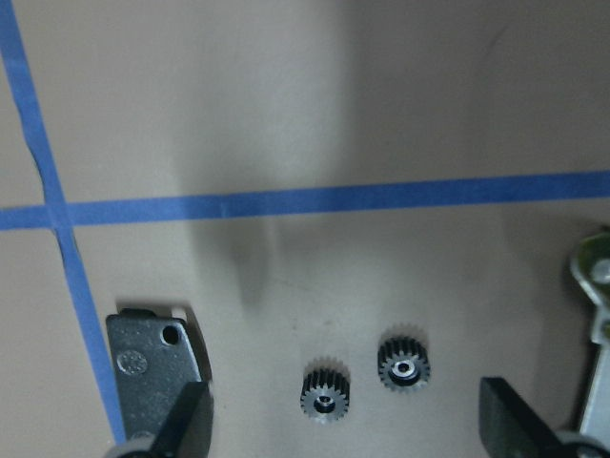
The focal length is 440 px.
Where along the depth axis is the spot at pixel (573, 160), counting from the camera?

Roughly 0.174 m.

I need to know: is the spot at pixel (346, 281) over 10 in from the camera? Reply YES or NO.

NO

